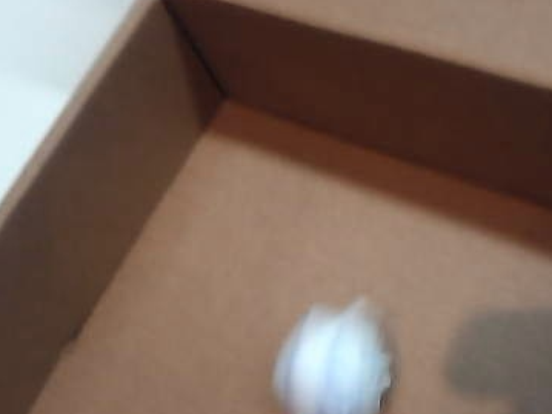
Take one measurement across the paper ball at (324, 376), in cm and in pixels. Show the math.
Physical span ~ 3.6 cm
Edge pixels: (274, 376), (389, 376)
Span in the image = 389 - 274 = 115 px
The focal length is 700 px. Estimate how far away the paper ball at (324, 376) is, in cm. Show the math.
Depth = focal length * physical span / span in the image = 700 * 3.6 / 115 = 21.9 cm
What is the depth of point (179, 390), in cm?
25.1
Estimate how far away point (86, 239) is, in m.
0.252
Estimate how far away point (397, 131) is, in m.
0.246
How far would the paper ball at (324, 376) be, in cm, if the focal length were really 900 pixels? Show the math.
Depth = focal length * physical span / span in the image = 900 * 3.6 / 115 = 28.2 cm
